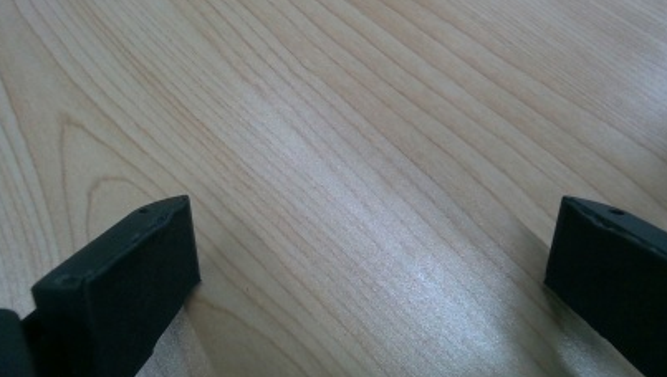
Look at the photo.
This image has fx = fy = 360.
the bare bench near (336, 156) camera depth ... 11 centimeters
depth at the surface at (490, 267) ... 10 centimeters
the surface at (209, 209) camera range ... 11 centimeters
